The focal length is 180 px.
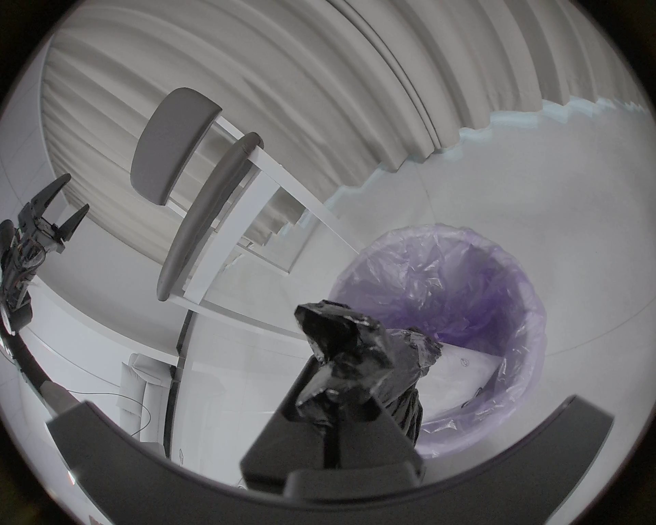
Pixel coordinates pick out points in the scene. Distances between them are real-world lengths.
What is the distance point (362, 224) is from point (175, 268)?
576mm

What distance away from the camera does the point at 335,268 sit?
0.626 metres

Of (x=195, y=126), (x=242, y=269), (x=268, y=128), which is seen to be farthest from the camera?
(x=242, y=269)

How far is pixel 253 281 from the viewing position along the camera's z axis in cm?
108.2

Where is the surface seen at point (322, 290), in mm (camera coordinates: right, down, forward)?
(-18, 93, 619)

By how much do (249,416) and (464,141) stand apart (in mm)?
1344

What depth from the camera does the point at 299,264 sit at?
806mm

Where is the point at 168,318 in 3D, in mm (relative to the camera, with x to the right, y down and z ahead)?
(-2441, 840, 2092)

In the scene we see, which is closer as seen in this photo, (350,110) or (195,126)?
(195,126)

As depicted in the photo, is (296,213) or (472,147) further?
(296,213)

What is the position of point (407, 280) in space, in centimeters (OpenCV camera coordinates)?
(11.1, 2.3, 23.2)

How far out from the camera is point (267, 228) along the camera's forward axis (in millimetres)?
1105

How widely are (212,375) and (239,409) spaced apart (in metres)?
0.518

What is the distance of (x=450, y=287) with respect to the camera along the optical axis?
20.5 centimetres

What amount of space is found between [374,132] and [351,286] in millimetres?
564

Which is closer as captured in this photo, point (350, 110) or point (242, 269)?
point (350, 110)

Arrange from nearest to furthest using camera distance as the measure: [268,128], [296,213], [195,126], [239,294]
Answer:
1. [195,126]
2. [268,128]
3. [296,213]
4. [239,294]

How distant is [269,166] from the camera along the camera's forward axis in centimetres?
24.8

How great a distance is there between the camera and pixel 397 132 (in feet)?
1.726

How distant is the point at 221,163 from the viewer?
0.224 m

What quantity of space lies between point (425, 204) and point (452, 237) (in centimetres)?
39.1

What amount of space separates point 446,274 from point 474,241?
6.5 cm

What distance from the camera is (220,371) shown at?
0.875 metres
